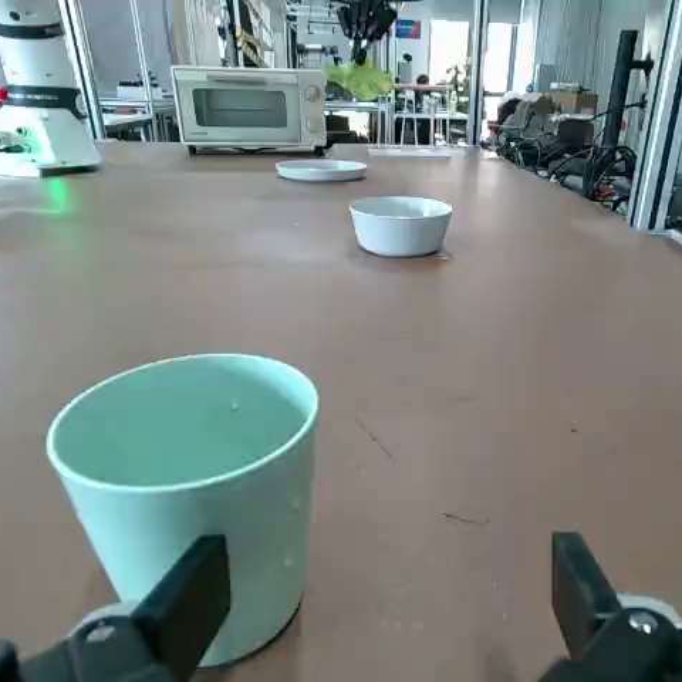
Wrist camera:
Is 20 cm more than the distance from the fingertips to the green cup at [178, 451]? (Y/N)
Y.
